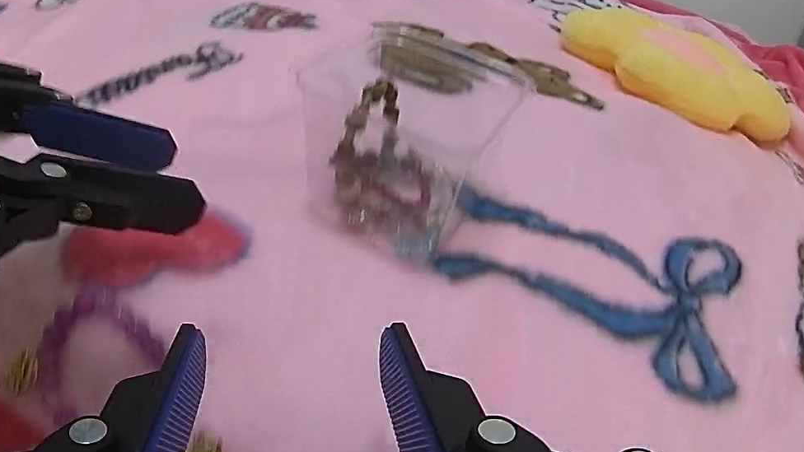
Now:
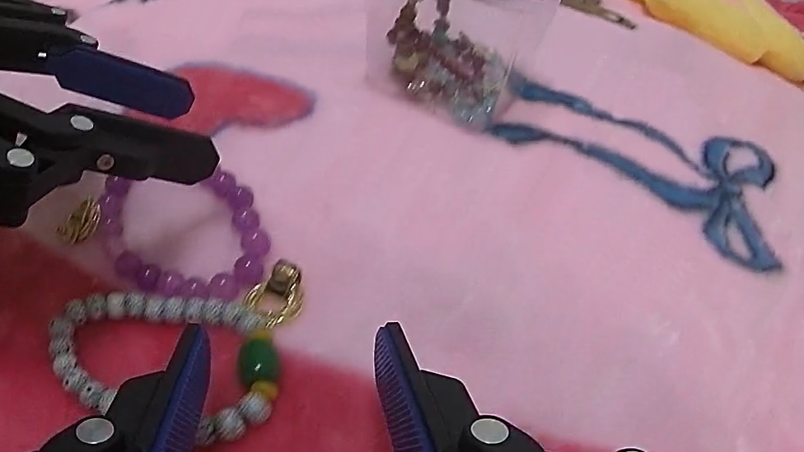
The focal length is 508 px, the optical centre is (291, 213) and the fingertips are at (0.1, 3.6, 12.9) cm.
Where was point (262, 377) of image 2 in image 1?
out of view
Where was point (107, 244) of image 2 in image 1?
[46, 398]
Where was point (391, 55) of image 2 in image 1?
[333, 183]
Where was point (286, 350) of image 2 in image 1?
out of view
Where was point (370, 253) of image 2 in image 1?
[295, 421]
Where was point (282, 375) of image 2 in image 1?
out of view
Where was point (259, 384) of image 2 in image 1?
out of view
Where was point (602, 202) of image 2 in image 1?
[544, 347]
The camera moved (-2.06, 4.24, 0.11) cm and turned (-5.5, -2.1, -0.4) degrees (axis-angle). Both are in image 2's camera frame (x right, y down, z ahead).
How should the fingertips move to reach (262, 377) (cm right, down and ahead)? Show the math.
Match in image 1: out of view, so can't triangulate
Estimated depth: about 13.3 cm
Right of the camera: about -0.8 cm
Down from the camera: about 4.5 cm
From the fingertips = (right, down, depth) - fingertips = (-0.8, 4.5, 13.3) - (0.1, 3.6, 12.9) = (-0.9, 0.9, 0.4) cm
Would the fingertips close on that exact spot? yes
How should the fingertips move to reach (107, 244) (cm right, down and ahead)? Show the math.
Match in image 1: (46, 398)
Lens distortion: too large to triangulate
Estimated depth: about 17.8 cm
Right of the camera: about -6.8 cm
Down from the camera: about 1.2 cm
From the fingertips = (right, down, depth) - fingertips = (-6.8, 1.2, 17.8) - (0.1, 3.6, 12.9) = (-6.9, -2.4, 4.9) cm
Would the fingertips close on that exact spot? no
